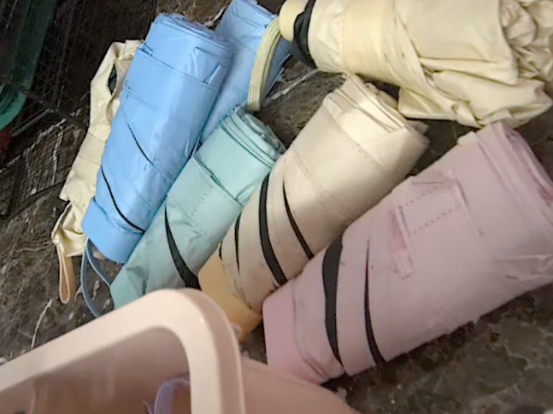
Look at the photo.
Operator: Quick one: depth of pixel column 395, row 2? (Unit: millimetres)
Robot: The camera is 294 millimetres from pixel column 395, row 2.
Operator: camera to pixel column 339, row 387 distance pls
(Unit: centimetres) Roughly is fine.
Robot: 31 centimetres, roughly.
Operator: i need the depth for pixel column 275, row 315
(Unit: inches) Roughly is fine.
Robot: Estimated at 13 inches.
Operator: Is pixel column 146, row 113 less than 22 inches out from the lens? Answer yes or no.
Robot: Yes.
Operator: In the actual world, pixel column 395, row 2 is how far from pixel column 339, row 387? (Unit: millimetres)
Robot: I'd say 188 millimetres.
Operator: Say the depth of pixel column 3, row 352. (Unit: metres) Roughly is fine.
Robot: 0.55 metres.
